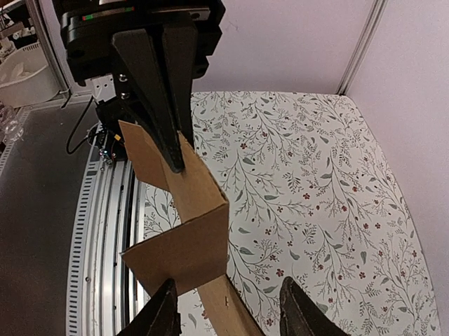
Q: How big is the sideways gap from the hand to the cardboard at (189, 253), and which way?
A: Should be 17 mm to the left.
